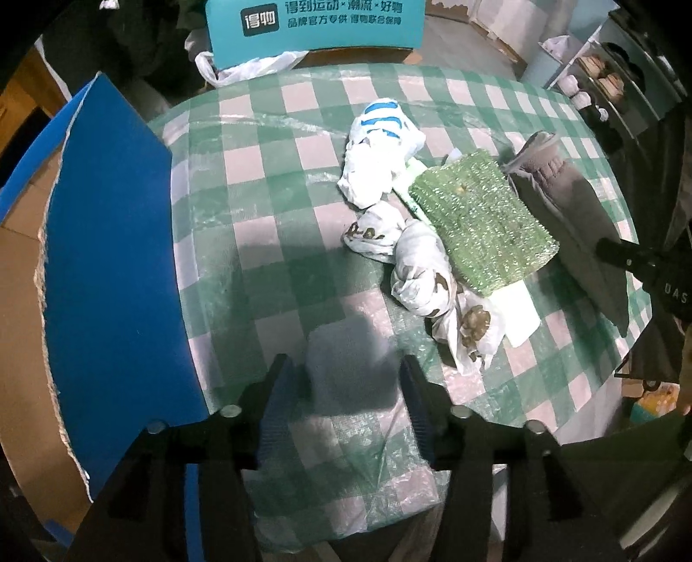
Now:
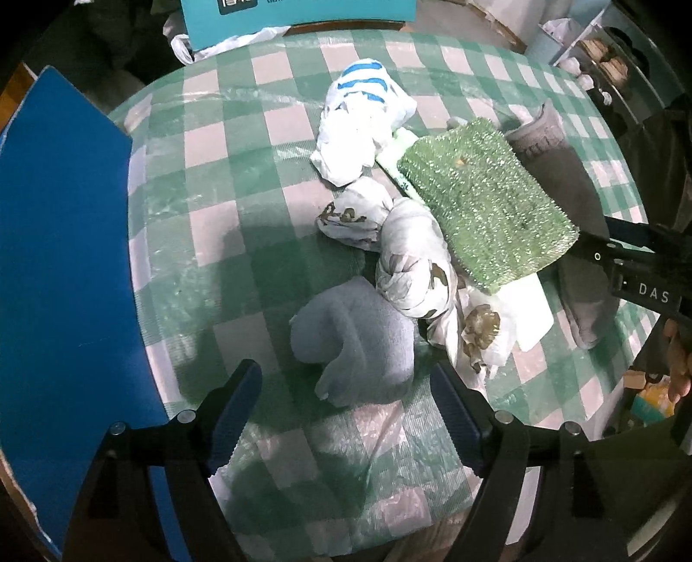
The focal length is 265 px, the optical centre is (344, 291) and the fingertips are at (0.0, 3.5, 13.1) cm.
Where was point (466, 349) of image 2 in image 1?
[464, 342]
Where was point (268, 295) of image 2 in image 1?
[302, 296]
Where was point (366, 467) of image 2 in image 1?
[381, 446]
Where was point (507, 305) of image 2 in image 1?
[497, 307]
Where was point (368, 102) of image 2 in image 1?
[387, 138]
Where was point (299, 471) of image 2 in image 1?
[322, 452]
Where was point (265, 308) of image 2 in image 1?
[299, 307]
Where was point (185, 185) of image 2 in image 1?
[228, 199]
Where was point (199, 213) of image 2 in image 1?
[241, 224]
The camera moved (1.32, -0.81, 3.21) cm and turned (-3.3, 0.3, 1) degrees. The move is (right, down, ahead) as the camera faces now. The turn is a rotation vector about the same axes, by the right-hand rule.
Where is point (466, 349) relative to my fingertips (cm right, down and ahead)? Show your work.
Same point in image 1: (464, 342)
Lens distortion: small
Corrected for the turn = (464, 342) rotated by (3.3, -0.3, -1) degrees = (462, 324)
Disparity in y = 324 − 349 = -25 px
Pixels from centre = 324 − 291 = 33 px
Depth = (focal length × move down − pixels from centre × move ahead) ÷ disparity = (265 × (-0.81) − 33 × 3.21) ÷ (-25) = (-214.65 − 105.93) ÷ (-25) = -320.58 ÷ (-25) = 12.8 cm
Right of the camera ≈ 6.5 cm
Down from the camera ≈ 3.1 cm
From the fingertips = (right, down, depth) − fingertips = (6.5, 3.1, 12.8) − (0.0, 3.5, 13.1) = (6.5, -0.4, -0.3) cm
Between the fingers? no
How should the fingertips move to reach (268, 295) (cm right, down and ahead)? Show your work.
Same point in image 1: (302, 296)
Lens distortion: small
Corrected for the turn = (302, 296) rotated by (3.3, -0.3, -1) degrees = (301, 281)
Disparity in x = 301 − 268 = 33 px
Pixels from centre = 301 − 344 = -43 px
Depth = (focal length × move right − pixels from centre × move ahead) ÷ disparity = (265 × 1.32 − (-43) × 3.21) ÷ 33 = (349.8 − (-138.03)) ÷ 33 = 487.83 ÷ 33 = 14.8 cm
Right of the camera ≈ -4.4 cm
Down from the camera ≈ 0.2 cm
From the fingertips = (right, down, depth) − fingertips = (-4.4, 0.2, 14.8) − (0.0, 3.5, 13.1) = (-4.4, -3.3, 1.7) cm
Between the fingers? no
